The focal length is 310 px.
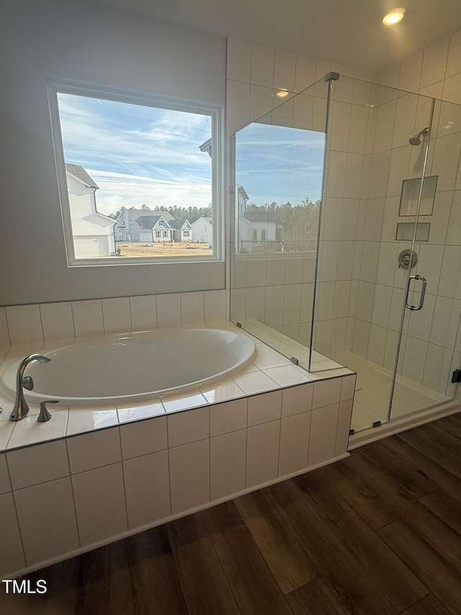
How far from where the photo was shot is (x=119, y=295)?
7.09 feet

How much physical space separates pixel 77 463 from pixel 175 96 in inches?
86.7

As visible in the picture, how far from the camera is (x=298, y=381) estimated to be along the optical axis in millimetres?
1577

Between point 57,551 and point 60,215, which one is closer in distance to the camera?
point 57,551

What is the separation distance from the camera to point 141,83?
6.37 feet

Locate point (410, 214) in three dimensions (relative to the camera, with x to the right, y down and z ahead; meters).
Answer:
(1.38, -0.71, 2.34)

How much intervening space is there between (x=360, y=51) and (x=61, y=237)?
2487 millimetres

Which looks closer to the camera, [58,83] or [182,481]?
[182,481]

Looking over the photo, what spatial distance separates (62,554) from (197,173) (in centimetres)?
231

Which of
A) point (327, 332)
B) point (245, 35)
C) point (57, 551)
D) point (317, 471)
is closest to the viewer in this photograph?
point (57, 551)

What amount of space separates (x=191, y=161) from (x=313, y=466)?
2.18m

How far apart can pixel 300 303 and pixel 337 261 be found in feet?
2.83

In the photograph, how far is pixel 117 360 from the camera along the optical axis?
206cm

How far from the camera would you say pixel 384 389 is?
2.36 m

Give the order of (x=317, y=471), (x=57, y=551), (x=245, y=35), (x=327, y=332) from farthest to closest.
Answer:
(x=327, y=332) → (x=245, y=35) → (x=317, y=471) → (x=57, y=551)

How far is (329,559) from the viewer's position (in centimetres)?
122

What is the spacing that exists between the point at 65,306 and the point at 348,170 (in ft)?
8.00

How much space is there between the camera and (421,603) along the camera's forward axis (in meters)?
1.07

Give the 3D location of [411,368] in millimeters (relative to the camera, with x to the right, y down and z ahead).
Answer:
(1426, 482, 2408)

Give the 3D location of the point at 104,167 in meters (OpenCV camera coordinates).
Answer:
(-0.84, -0.94, 2.05)

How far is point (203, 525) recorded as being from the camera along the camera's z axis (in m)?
1.36

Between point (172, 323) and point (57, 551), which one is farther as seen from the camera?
point (172, 323)

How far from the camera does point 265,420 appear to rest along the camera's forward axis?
150 cm
